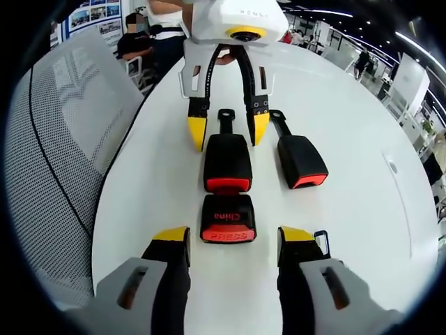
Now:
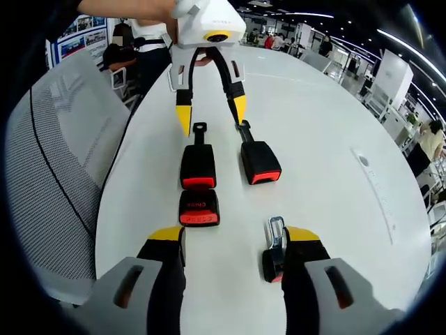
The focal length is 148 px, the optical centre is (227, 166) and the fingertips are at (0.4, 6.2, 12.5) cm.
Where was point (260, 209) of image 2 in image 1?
[300, 219]
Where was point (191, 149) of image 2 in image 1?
[217, 140]
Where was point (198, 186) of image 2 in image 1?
[227, 189]
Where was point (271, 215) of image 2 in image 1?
[314, 228]
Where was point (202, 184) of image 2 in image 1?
[233, 187]
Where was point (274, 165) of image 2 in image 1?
[320, 167]
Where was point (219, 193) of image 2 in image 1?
[252, 199]
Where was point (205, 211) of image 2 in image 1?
[238, 226]
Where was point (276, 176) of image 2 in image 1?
[320, 180]
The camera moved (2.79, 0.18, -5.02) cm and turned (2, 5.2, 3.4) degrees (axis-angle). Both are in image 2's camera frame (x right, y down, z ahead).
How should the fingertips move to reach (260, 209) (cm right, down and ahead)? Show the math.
Match in image 1: (300, 219)
Lens distortion: too large to triangulate
Estimated depth ~ 20.3 cm
Right of the camera ~ 4.6 cm
Down from the camera ~ 6.2 cm
Offset = (right, down, depth) - fingertips = (4.6, 6.2, 20.3) - (0.4, 6.2, 12.5) = (4.2, 0.0, 7.8) cm
Is that point where the fingertips would close? no
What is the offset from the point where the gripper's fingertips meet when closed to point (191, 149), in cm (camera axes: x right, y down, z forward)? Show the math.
Match in image 1: (217, 140)
Lens distortion: too large to triangulate
Estimated depth ~ 22.5 cm
Right of the camera ~ -5.7 cm
Down from the camera ~ -2.6 cm
Offset = (right, down, depth) - fingertips = (-5.7, -2.6, 22.5) - (0.4, 6.2, 12.5) = (-6.1, -8.8, 10.0) cm
Is that point where the fingertips would close? no
